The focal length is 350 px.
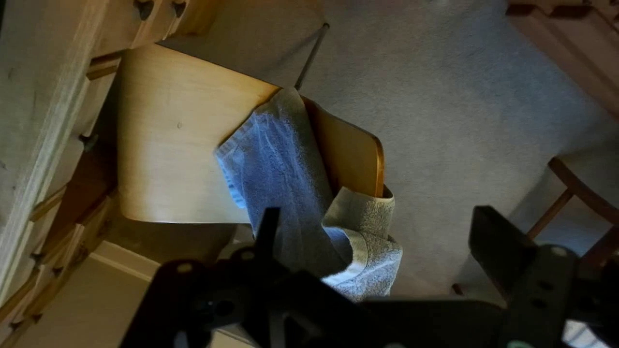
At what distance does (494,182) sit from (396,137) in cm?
41.9

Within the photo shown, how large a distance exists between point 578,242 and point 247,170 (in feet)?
4.606

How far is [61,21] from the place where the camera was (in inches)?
16.16

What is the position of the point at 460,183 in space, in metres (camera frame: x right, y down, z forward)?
(0.548, 0.025, 1.307)

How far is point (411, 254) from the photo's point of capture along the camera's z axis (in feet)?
4.690

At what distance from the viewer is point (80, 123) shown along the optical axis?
1.729 feet

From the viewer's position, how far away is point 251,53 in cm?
110.3

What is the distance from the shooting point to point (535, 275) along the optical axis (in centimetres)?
9.8

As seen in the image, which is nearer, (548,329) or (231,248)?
(548,329)

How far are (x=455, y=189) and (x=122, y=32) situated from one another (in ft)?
3.834

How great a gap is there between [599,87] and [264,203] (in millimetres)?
1068

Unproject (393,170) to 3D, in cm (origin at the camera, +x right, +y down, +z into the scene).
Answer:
(29.5, -2.3, 127.8)

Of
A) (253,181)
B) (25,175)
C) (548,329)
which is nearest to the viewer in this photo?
(548,329)

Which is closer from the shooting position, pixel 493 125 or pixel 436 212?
pixel 493 125

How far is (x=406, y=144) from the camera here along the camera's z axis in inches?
48.75

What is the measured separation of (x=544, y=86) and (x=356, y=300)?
1100 mm

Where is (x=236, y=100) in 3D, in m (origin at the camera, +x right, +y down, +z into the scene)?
(-0.170, -0.171, 0.799)

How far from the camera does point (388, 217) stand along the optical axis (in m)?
0.456

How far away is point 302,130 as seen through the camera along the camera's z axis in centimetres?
66.1

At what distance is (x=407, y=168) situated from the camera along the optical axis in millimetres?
1276

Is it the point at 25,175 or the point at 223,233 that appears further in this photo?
the point at 223,233

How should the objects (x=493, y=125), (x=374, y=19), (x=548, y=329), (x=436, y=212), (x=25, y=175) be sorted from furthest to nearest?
(x=436, y=212), (x=493, y=125), (x=374, y=19), (x=25, y=175), (x=548, y=329)

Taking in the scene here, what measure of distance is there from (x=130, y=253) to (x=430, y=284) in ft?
4.081
